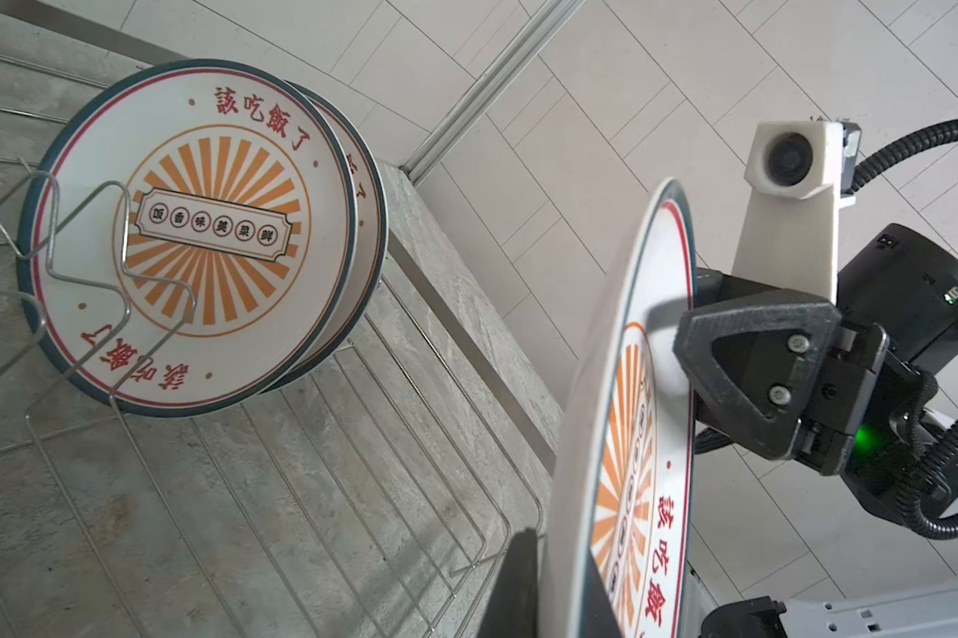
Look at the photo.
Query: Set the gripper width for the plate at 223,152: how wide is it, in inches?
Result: Approximately 6.4 in.
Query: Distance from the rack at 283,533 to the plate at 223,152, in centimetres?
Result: Looks like 21.7 cm.
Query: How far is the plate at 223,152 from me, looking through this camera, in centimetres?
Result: About 26.3 cm.
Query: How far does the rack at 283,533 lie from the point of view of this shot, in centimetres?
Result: Estimated at 28.7 cm.
